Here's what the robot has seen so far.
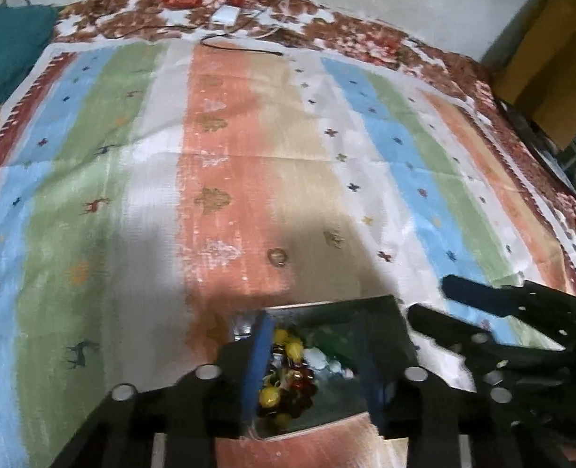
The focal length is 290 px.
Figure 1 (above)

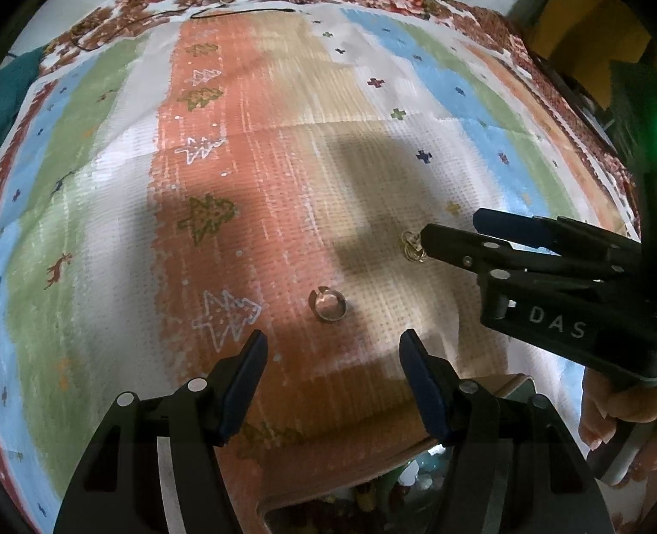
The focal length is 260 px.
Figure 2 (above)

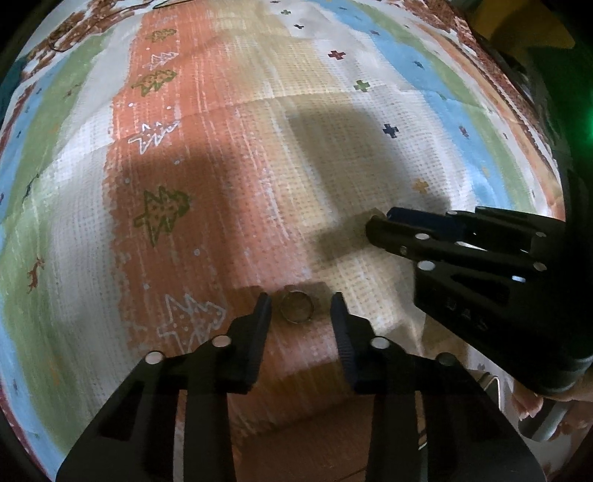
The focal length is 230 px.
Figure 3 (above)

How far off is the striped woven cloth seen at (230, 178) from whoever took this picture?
Maybe 14cm.
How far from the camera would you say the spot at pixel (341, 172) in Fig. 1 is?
It's 41cm away.
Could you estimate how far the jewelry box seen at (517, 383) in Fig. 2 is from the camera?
Around 9cm.
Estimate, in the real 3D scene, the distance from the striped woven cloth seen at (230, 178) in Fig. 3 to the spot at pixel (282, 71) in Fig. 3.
Around 13cm, point to point.
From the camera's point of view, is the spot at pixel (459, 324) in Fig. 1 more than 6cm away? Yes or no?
yes
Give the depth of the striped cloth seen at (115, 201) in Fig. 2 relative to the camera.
The depth is 15cm.
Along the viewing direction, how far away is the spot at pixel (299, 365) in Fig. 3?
That's 12cm.
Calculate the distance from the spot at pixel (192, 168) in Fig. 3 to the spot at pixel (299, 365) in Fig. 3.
I'd say 14cm.
